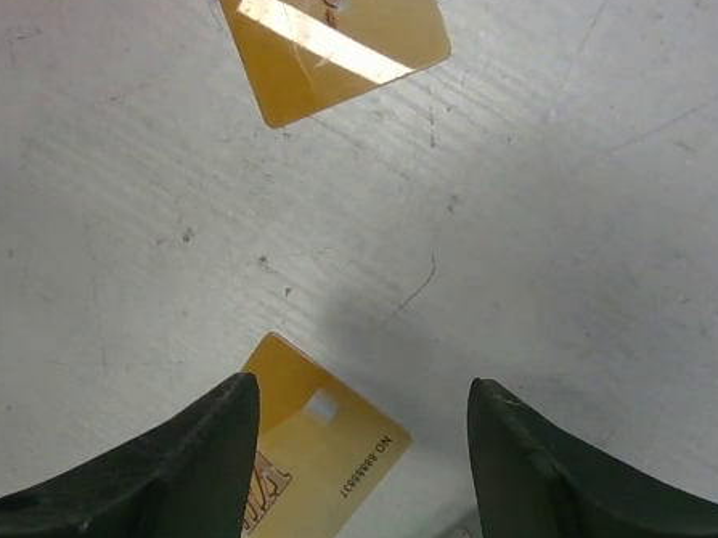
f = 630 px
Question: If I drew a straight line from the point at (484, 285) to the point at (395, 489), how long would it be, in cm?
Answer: 6.7 centimeters

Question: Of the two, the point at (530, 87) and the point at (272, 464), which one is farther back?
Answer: the point at (272, 464)

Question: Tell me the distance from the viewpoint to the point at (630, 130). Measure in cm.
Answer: 16.0 centimeters

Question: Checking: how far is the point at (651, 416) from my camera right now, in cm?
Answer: 16.9 centimeters

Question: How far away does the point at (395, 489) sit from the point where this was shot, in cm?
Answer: 18.6 centimeters

